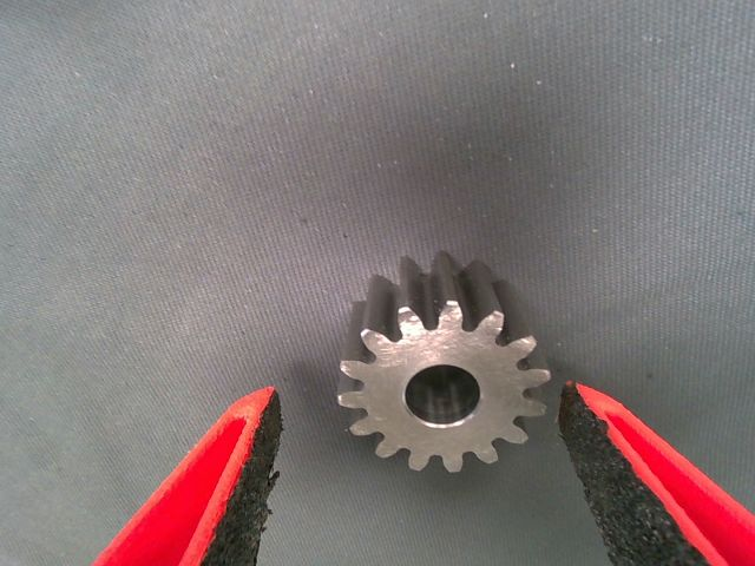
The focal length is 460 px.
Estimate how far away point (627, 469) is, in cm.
7.2
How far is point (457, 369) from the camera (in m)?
0.102
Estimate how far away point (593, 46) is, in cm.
8.4
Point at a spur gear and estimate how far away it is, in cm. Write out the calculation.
Pixel: (433, 383)
Opposite edges: (373, 277), (491, 461)
Apparent size = √((491 - 373)² + (461 - 277)²) = 219 px
True size ≈ 4.7 cm
Depth = focal length × true size / apparent size = 460 × 4.7 / 219 = 9.9 cm
